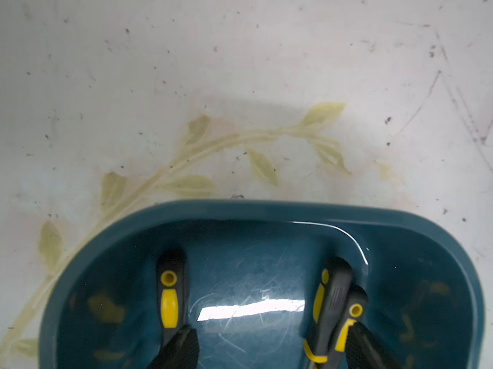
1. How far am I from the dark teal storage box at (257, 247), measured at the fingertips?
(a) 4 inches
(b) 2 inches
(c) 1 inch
(b) 2 inches
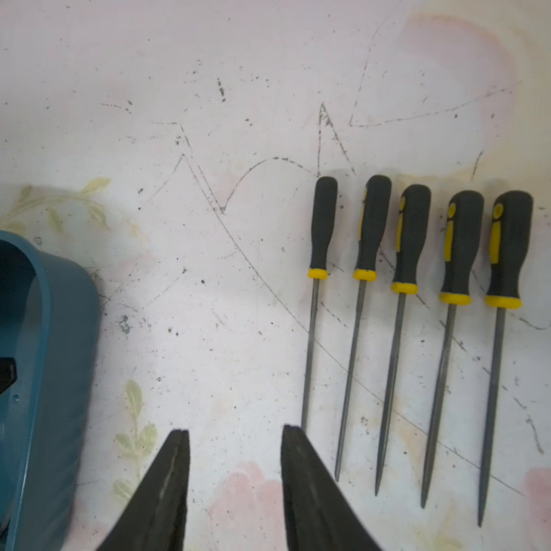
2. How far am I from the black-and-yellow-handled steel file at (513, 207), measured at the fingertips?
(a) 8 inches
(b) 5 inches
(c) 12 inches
(a) 8 inches
